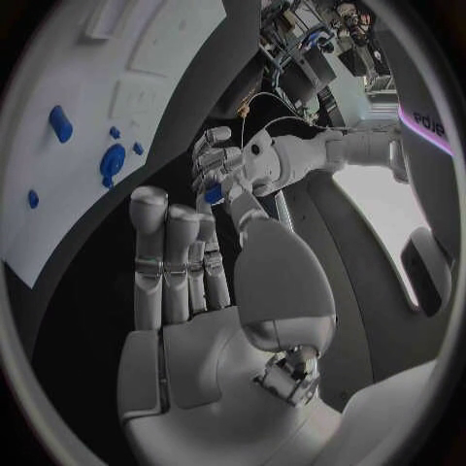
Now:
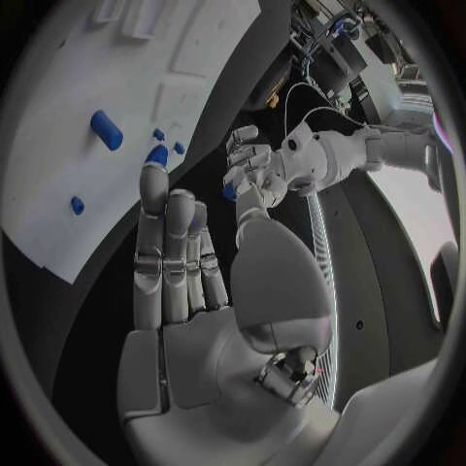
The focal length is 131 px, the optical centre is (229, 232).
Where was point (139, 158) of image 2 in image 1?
[95, 156]
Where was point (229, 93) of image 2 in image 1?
[194, 96]
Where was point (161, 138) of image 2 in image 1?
[117, 136]
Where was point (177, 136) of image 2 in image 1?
[135, 136]
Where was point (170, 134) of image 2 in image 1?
[128, 133]
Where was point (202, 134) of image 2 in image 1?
[165, 136]
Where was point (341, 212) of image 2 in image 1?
[309, 216]
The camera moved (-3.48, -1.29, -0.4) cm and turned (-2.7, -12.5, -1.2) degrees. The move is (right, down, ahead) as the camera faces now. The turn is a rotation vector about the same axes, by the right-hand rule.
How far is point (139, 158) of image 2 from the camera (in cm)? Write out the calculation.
Match in image 1: (95, 156)
Lens distortion: too large to triangulate
Depth by eye: about 18.0 cm
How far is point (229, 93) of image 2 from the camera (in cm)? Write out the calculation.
Match in image 1: (194, 96)
Lens distortion: too large to triangulate
Depth by eye: about 33.6 cm
